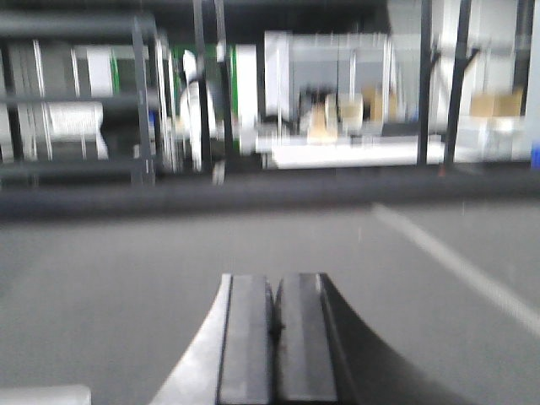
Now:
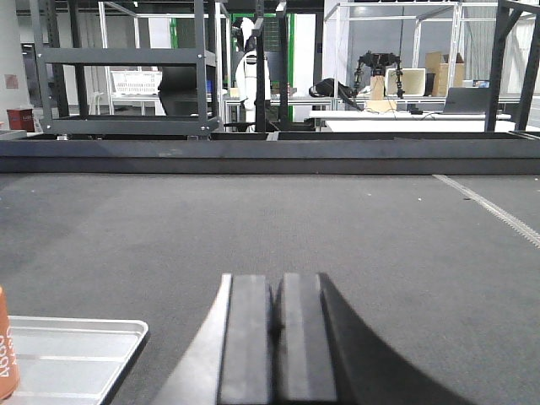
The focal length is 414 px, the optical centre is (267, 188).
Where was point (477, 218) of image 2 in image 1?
[412, 250]
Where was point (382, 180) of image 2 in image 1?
[325, 215]
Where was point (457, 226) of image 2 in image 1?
[394, 260]
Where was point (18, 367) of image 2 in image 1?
out of view
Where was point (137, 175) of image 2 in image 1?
[79, 223]
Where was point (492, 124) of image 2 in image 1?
[424, 153]
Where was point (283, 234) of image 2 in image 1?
hidden
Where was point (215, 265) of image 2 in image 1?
[163, 318]
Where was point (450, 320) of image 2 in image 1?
hidden
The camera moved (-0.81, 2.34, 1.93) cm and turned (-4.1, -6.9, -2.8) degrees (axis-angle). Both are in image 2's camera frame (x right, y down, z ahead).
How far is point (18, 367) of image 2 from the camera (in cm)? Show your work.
Same point in image 1: out of view, so can't triangulate
Estimated depth ≈ 34.7 cm
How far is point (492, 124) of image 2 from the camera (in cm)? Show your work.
Same point in image 1: (424, 153)
Lens distortion: small
With the camera's turn undone = (424, 153) rotated by (4.1, 6.9, 2.8) degrees = (488, 130)
Parallax in y = 130 − 124 = 6 px, too small to triangulate
Estimated depth ≈ 181.0 cm
